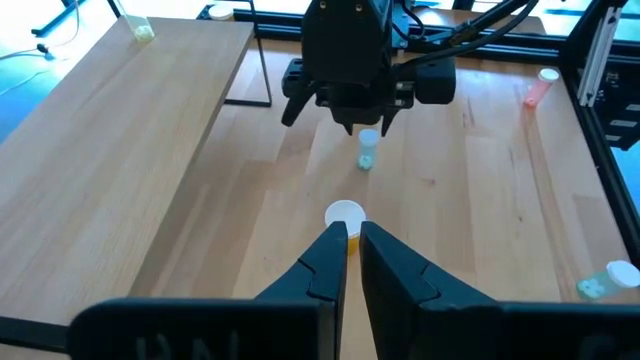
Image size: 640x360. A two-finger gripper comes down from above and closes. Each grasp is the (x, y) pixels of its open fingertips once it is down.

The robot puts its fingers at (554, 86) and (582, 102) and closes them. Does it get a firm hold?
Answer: No

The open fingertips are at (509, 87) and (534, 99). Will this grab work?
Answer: No

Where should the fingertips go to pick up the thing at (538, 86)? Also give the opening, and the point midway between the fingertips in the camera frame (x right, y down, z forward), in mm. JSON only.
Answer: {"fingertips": [[526, 83], [554, 94]], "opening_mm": 46, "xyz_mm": [362, -156, 533]}

